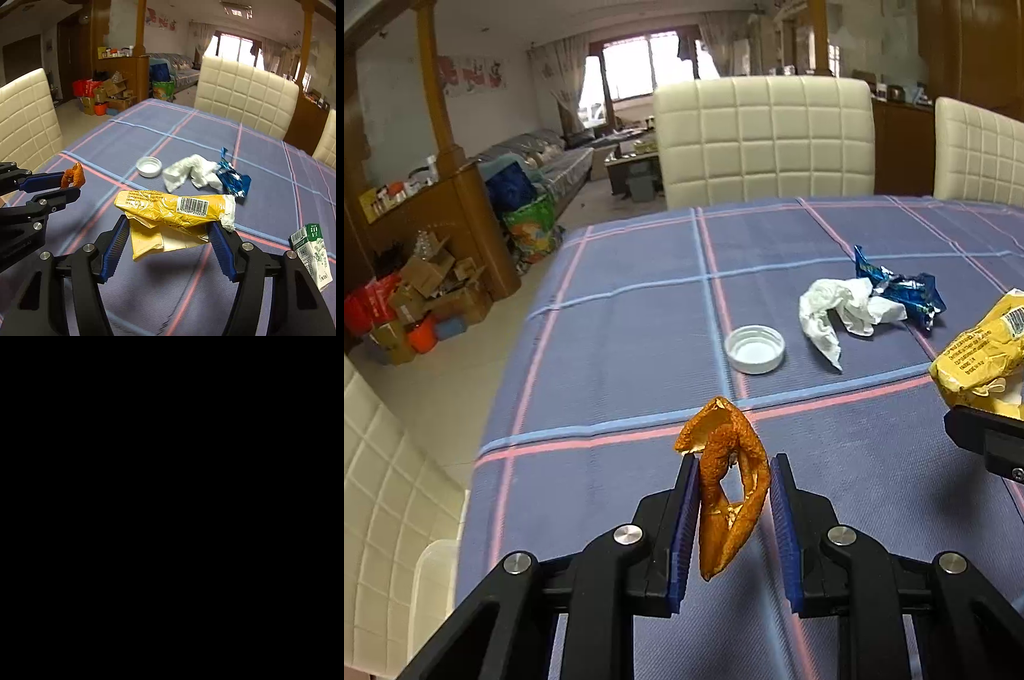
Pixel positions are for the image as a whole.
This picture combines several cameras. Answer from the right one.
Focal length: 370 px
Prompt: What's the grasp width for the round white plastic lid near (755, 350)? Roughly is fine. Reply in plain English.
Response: A grasp on the round white plastic lid near (755, 350) requires a jaw opening of about 4 cm.

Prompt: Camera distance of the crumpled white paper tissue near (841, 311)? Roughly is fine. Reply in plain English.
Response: The z-distance from the camera to the crumpled white paper tissue near (841, 311) is 26 cm.

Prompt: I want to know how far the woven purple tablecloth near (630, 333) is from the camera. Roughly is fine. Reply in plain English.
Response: Along the camera's viewing axis, the woven purple tablecloth near (630, 333) is 28 cm out.

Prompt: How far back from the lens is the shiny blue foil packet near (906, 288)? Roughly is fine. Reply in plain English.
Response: Relative to the camera, the shiny blue foil packet near (906, 288) sits at a depth of 27 cm.

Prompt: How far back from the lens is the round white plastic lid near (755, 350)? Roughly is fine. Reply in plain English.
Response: Seen from the camera, the round white plastic lid near (755, 350) lies at a depth of 25 cm.

